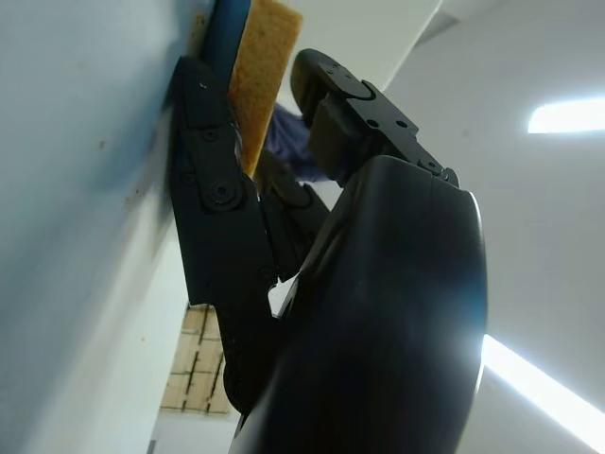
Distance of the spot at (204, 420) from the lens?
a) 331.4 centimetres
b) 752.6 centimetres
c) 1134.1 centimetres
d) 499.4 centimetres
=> a
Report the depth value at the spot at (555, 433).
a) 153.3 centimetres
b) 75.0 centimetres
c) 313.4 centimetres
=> a
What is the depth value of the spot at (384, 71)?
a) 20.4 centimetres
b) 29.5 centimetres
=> b
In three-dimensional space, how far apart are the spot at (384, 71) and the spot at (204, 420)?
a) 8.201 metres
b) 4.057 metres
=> b
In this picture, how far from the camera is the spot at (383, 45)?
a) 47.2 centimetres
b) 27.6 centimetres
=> b
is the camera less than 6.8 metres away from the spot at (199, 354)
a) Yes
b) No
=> a
